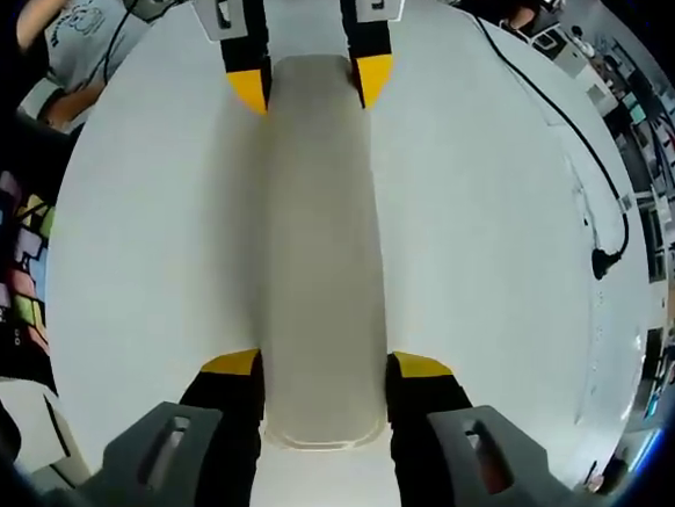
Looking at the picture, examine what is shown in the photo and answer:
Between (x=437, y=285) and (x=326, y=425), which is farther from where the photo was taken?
(x=437, y=285)

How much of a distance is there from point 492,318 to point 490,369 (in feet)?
0.12

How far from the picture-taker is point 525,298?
144mm

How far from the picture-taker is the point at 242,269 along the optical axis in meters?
0.13

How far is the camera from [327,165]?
11.0cm

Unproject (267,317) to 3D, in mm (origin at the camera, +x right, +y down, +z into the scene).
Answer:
(-30, 27, 99)

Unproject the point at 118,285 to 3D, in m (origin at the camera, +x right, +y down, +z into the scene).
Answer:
(-0.147, 0.024, 0.114)

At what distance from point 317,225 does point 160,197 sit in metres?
0.12

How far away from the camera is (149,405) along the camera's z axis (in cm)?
10.1

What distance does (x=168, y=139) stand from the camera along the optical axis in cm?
13.8

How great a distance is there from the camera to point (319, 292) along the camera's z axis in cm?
9.9

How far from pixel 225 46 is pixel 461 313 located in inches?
8.12

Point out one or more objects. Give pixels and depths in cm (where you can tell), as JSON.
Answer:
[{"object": "black cable", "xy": [605, 263]}, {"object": "table", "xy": [481, 256], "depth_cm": 14.5}, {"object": "case", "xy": [317, 245], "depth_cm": 10.3}]

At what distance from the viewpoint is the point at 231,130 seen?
144mm

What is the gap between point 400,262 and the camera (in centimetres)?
13.8

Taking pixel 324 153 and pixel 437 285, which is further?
pixel 437 285

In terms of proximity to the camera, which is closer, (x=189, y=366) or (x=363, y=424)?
(x=363, y=424)

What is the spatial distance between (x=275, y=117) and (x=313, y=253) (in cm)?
8.1
